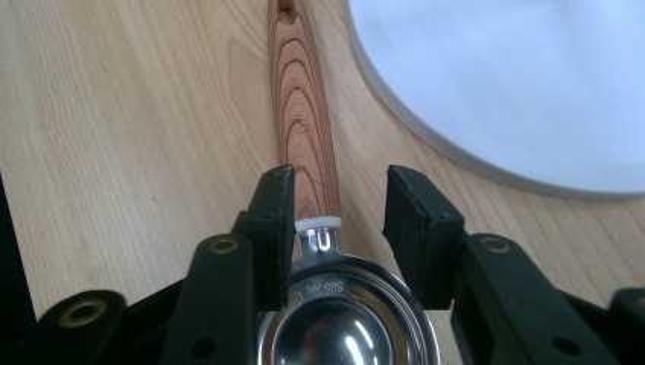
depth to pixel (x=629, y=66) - 14 cm
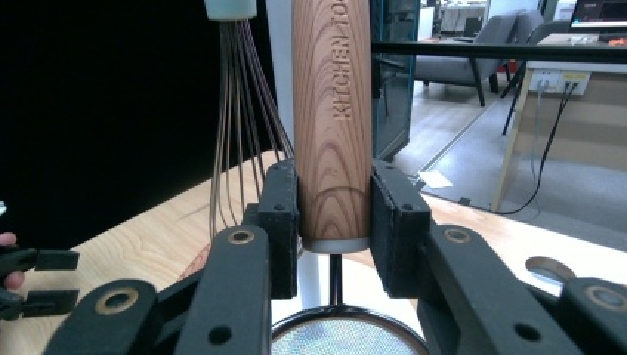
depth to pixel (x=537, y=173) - 180 cm
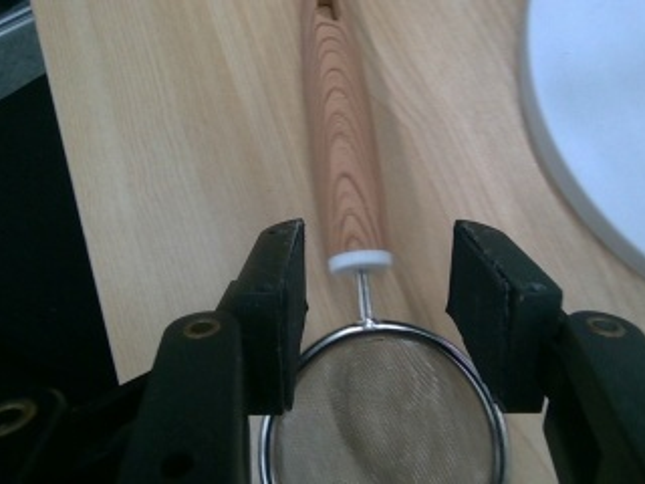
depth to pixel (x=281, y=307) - 7 cm
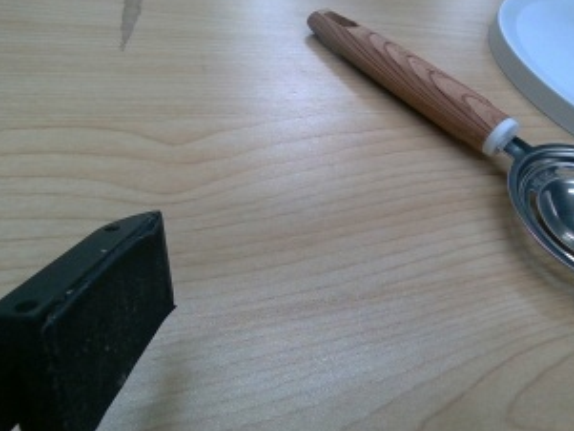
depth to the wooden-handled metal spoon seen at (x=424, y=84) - 18 cm
